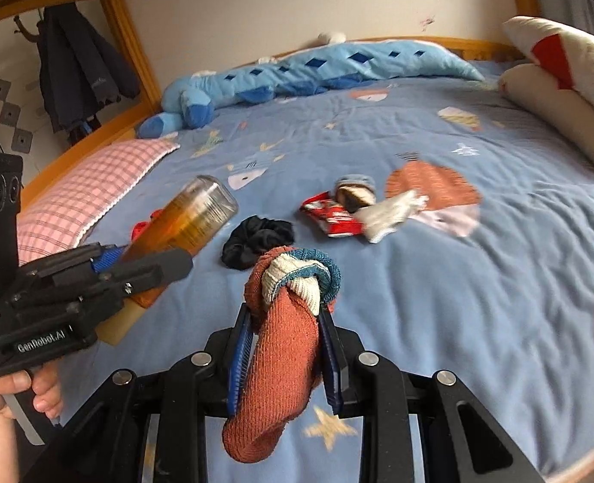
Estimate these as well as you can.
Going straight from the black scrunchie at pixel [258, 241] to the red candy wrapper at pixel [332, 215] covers 8 centimeters.
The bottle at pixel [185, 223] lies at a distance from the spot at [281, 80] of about 101 centimeters.
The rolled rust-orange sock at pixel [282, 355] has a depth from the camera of 8 centimeters.
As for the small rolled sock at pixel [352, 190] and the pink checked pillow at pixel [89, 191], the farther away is the pink checked pillow.
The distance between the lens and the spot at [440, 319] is 19 centimeters.
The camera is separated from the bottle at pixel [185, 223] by 14 centimeters.
